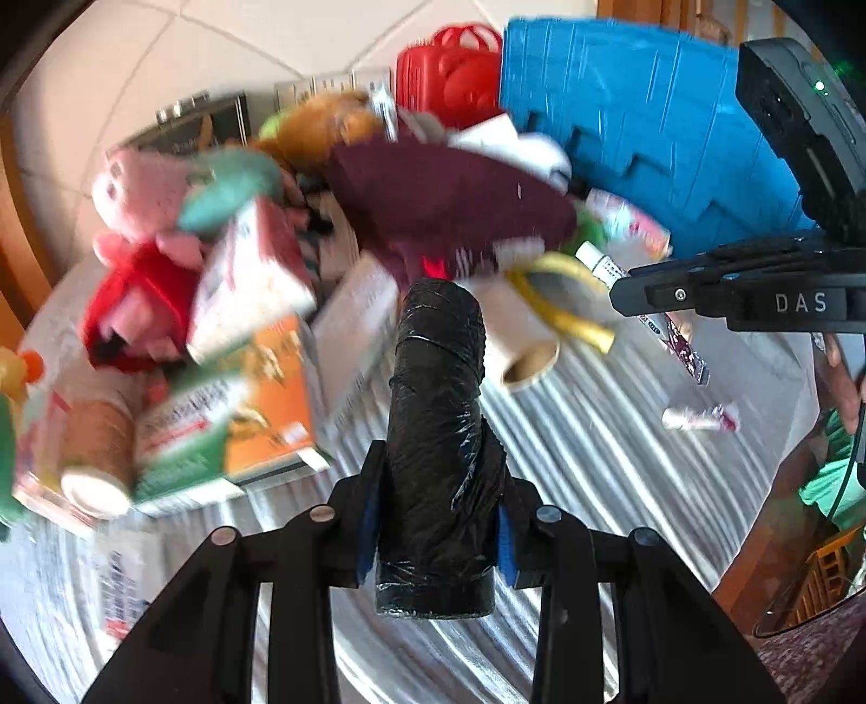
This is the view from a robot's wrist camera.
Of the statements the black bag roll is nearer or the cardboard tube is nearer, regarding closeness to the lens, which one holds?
The black bag roll is nearer
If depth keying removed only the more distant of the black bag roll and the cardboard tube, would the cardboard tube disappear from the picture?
Yes
